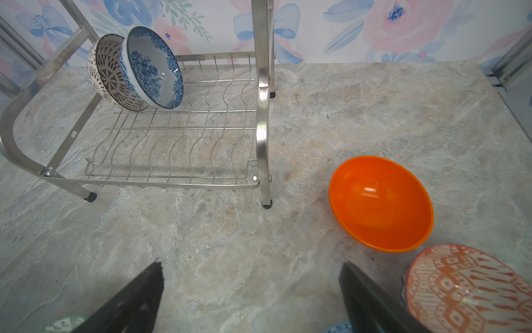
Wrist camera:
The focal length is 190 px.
Best lateral move for the gripper to line up with the orange bowl at (379, 201): right.
From the camera's view, the red-orange patterned bowl at (466, 291) is located, with respect to the hand, on the right.
Horizontal move in the image needed to bring the orange bowl at (379, 201) to the dish rack at (178, 144): left.
Vertical direction of the dish rack at (178, 144) from the white lattice bowl at (109, 68) in the frame: down
